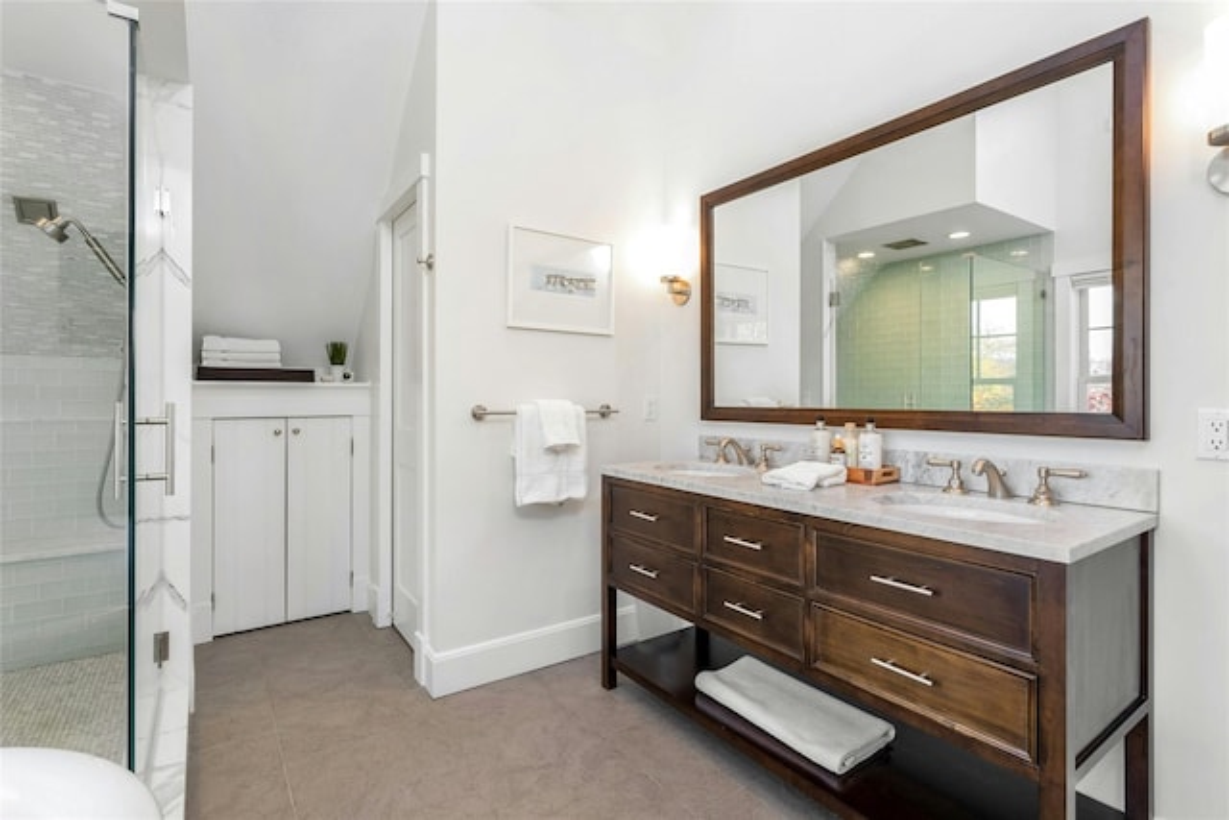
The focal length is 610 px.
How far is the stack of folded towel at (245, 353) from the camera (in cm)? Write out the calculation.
Opposite edges: (200, 351), (281, 352)
Real span: about 39.1 cm
Apparent span = sqrt((281 - 200)^2 + (352 - 351)^2) = 81 px
Depth = focal length * real span / apparent span = 610 * 39.1 / 81 = 294.5 cm
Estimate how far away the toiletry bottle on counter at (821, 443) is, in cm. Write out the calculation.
Opposite edges: (823, 418), (819, 461)
Real span: about 15.2 cm
Apparent span = sqrt((823 - 819)^2 + (461 - 418)^2) = 43 px
Depth = focal length * real span / apparent span = 610 * 15.2 / 43 = 215.6 cm
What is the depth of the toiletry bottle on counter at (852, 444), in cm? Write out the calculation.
Opposite edges: (851, 421), (851, 467)
Real span: about 14.9 cm
Apparent span = 467 - 421 = 46 px
Depth = focal length * real span / apparent span = 610 * 14.9 / 46 = 197.6 cm
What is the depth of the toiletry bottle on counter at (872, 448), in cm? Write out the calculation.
Opposite edges: (870, 420), (870, 470)
Real span: about 16.1 cm
Apparent span = 470 - 420 = 50 px
Depth = focal length * real span / apparent span = 610 * 16.1 / 50 = 196.4 cm
